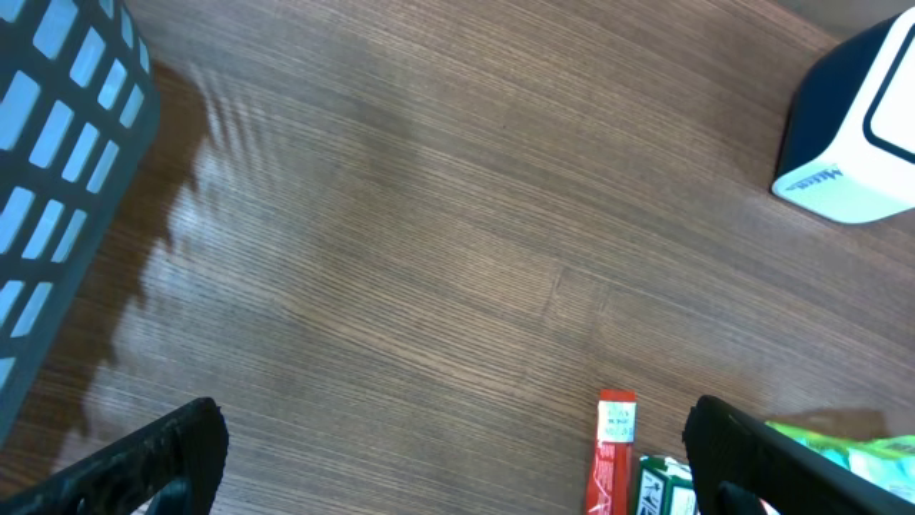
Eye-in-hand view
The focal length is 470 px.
the grey basket located at (77, 92) distance from fingertips: 21 centimeters
the red stick pack located at (608, 481) left/right of gripper: Right
axial distance tip to the red stick pack located at (608, 481): 14 centimeters
the red stick pack located at (608, 481) up/down offset (gripper frame): Down: 19 centimeters
